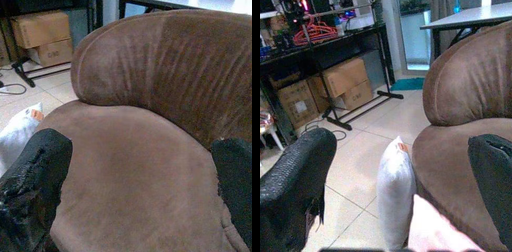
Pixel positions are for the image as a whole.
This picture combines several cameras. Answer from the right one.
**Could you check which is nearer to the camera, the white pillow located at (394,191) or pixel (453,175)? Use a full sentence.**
Of the white pillow located at (394,191) and pixel (453,175), the one in front from the camera's view is pixel (453,175).

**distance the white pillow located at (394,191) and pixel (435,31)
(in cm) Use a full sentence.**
Measured point to point, the white pillow located at (394,191) and pixel (435,31) are 87.1 cm apart.

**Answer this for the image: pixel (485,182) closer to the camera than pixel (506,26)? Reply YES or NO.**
YES

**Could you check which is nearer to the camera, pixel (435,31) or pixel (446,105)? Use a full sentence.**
When pixel (435,31) and pixel (446,105) are compared by distance to the camera, the closer is pixel (446,105).

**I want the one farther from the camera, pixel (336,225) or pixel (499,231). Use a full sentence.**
Depth comparison of pixel (336,225) and pixel (499,231): the farther is pixel (336,225).

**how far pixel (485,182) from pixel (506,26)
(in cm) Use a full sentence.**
Pixel (485,182) and pixel (506,26) are 93.5 cm apart.

